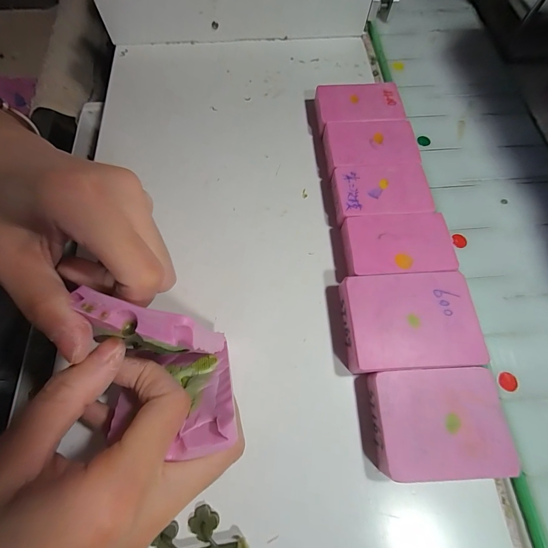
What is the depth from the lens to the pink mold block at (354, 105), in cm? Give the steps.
Edge pixels: (316, 111), (399, 94)
Real size across the view ≈ 7.3 cm
Size in pixels = √((399 - 316)² + (111 - 94)²) = 85 px
Focal length ≈ 290 px
Distance = focal length × real size / size in pixels = 290 × 7.3 / 85 = 24.9 cm
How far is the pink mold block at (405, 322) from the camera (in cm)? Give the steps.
Edge pixels: (344, 326), (480, 327)
Real size across the view ≈ 8.5 cm
Size in pixels = √((480 - 344)² + (327 - 326)²) = 136 px
Distance = focal length × real size / size in pixels = 290 × 8.5 / 136 = 18.1 cm
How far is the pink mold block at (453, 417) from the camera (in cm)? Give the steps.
Edge pixels: (373, 428), (509, 429)
Real size across the view ≈ 7.5 cm
Size in pixels = √((509 - 373)² + (429 - 428)²) = 136 px
Distance = focal length × real size / size in pixels = 290 × 7.5 / 136 = 16.0 cm
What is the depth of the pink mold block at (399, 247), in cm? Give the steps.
Edge pixels: (343, 246), (452, 241)
Real size across the view ≈ 7.5 cm
Size in pixels = √((452 - 343)² + (246 - 241)²) = 109 px
Distance = focal length × real size / size in pixels = 290 × 7.5 / 109 = 20.0 cm
